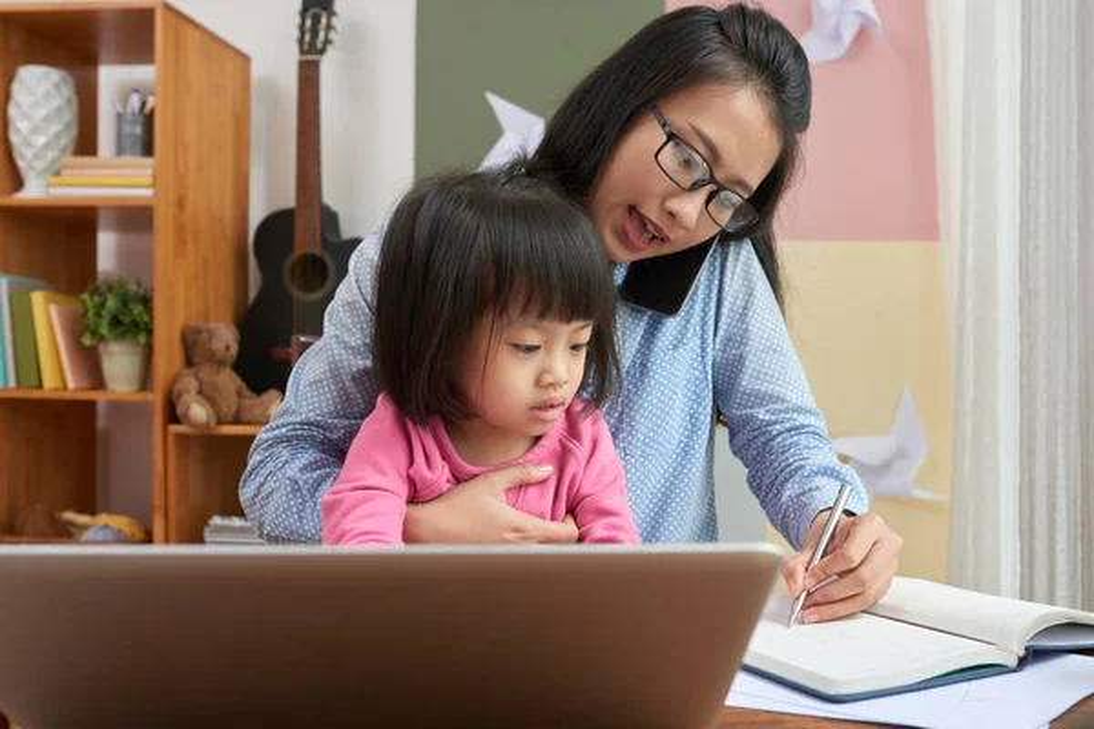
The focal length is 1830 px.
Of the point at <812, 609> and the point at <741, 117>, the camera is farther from the point at <741, 117>.
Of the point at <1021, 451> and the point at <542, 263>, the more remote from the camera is the point at <1021, 451>.
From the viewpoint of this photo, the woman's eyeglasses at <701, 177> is 5 feet away.
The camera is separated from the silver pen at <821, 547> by 5 feet.
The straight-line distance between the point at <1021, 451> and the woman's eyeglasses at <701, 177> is 3 feet.
